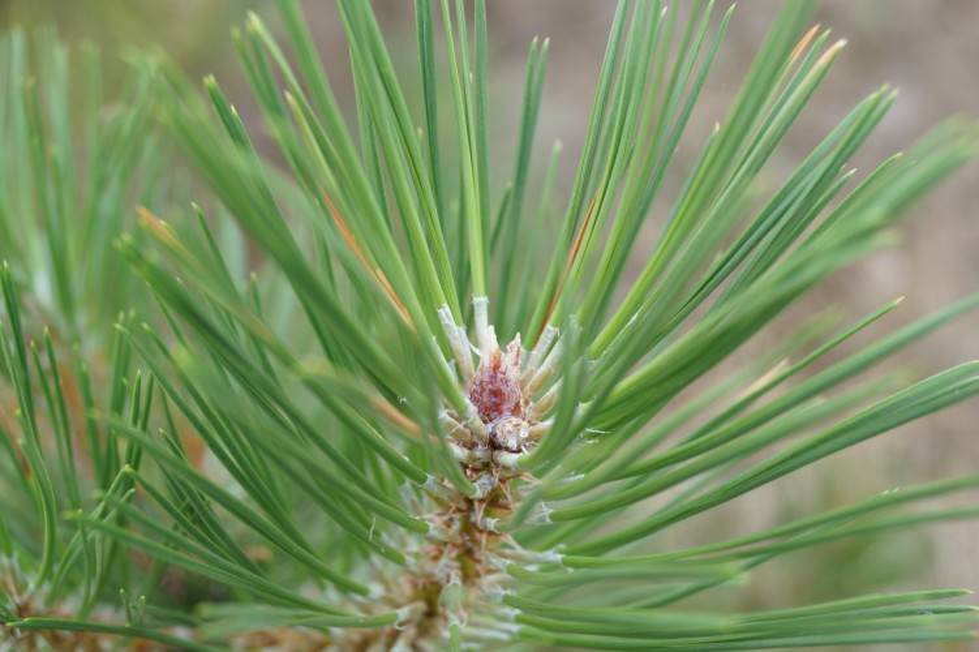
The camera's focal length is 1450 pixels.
Query: Guess the length of the reddish bud scale. Use centimetres.
Result: Best guess, 1.2 cm.
Query: Quick check: width of the reddish bud scale (centimetres)?
Result: That'd be about 0.8 cm.
Query: What depth does the camera see the reddish bud scale at (centimetres)?
Result: About 22.1 cm.
